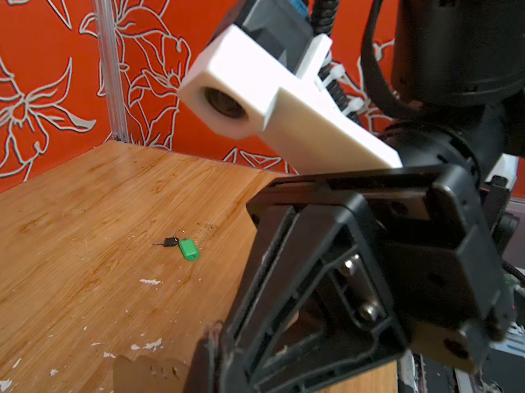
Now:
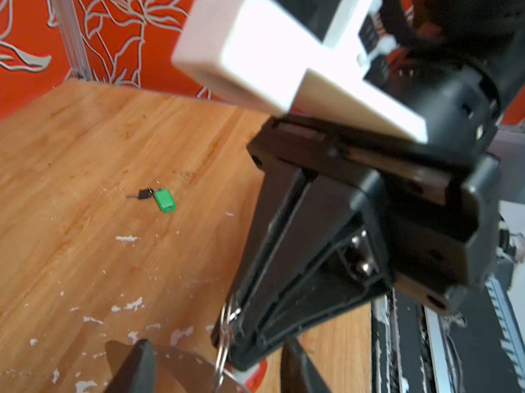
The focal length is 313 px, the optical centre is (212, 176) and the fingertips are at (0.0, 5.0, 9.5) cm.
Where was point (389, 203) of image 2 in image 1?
[378, 226]
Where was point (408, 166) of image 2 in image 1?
[391, 191]
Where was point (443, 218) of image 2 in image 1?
[431, 234]
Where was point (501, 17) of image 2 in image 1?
[461, 92]
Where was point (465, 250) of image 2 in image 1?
[459, 257]
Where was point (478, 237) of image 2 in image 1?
[469, 243]
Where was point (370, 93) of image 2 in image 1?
[342, 120]
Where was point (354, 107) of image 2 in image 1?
[330, 135]
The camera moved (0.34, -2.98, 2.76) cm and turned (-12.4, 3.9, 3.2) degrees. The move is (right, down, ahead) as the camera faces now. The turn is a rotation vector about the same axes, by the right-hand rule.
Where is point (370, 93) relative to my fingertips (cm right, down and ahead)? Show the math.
Same point in image 1: (342, 120)
Lens distortion: small
With the camera's turn undone = (342, 120) rotated by (12.4, -3.9, -3.2) degrees = (320, 41)
Disparity in y = 41 - 93 = -52 px
Pixels from centre = 41 - 176 = -135 px
Depth = (focal length * move down - pixels from centre * move ahead) / disparity = (313 * (-2.98) - (-135) * 2.76) / (-52) = (-932.74 - (-372.6)) / (-52) = -560.14 / (-52) = 10.8 cm
Right of the camera: about 5.5 cm
Down from the camera: about -2.7 cm
From the fingertips = (right, down, depth) - fingertips = (5.5, -2.7, 10.8) - (0.0, 5.0, 9.5) = (5.5, -7.7, 1.3) cm
Is that point where the fingertips would close? no
